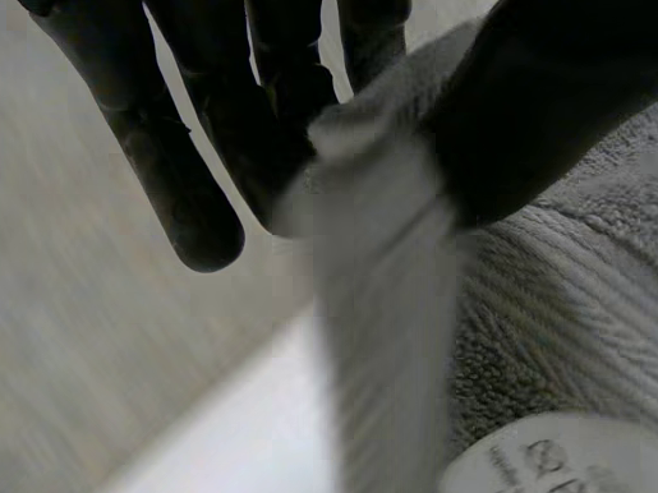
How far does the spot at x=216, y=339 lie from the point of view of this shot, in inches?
21.8
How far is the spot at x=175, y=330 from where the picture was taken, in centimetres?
53.7
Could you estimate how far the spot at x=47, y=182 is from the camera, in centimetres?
48.8
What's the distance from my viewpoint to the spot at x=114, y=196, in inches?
20.1
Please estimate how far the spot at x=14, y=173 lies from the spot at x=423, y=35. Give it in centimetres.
48.4
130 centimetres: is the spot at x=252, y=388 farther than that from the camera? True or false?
False
